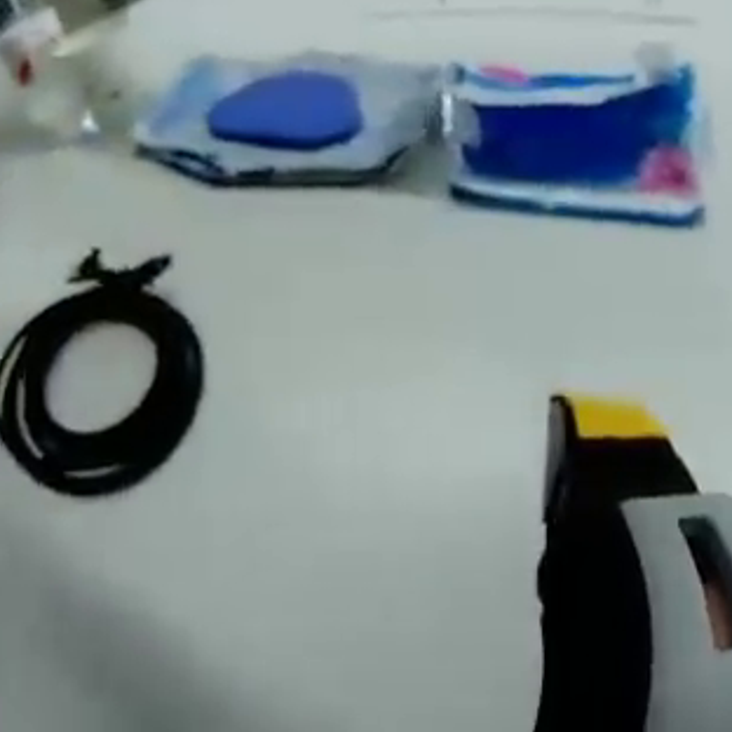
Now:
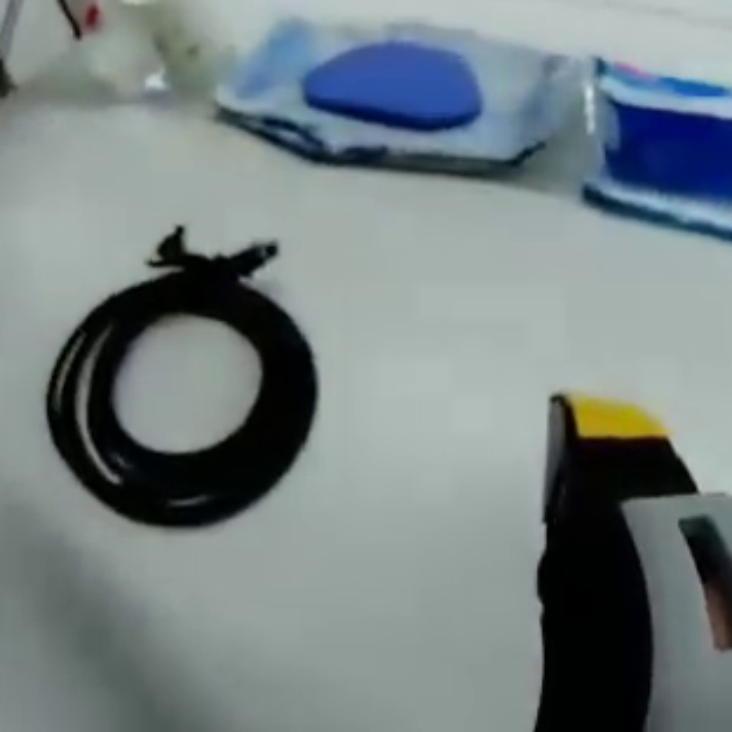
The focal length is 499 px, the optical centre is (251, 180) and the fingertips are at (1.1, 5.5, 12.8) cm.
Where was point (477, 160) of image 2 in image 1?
[348, 171]
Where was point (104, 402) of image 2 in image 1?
[37, 398]
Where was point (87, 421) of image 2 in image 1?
[24, 414]
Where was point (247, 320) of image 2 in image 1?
[149, 321]
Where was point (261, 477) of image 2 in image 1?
[154, 449]
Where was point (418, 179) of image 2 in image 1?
[304, 193]
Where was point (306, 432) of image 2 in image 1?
[192, 414]
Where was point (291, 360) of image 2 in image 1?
[181, 351]
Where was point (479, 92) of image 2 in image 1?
[360, 109]
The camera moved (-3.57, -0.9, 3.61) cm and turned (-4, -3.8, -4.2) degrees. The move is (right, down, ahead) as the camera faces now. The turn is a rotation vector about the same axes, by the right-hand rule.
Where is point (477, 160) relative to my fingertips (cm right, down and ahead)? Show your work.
In image 1: (348, 171)
Lens distortion: too large to triangulate
Depth ≈ 21.4 cm
Right of the camera ≈ 10.5 cm
Down from the camera ≈ -0.9 cm
Offset = (right, down, depth) − fingertips = (10.5, -0.9, 21.4) − (1.1, 5.5, 12.8) = (9.4, -6.4, 8.6) cm
Is that point where the fingertips would close? no
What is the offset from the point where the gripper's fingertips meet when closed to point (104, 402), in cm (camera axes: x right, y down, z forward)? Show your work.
In image 1: (37, 398)
Lens distortion: too large to triangulate
Depth ≈ 18.0 cm
Right of the camera ≈ -5.9 cm
Down from the camera ≈ 8.9 cm
Offset = (right, down, depth) − fingertips = (-5.9, 8.9, 18.0) − (1.1, 5.5, 12.8) = (-7.0, 3.4, 5.2) cm
Is that point where the fingertips would close? no
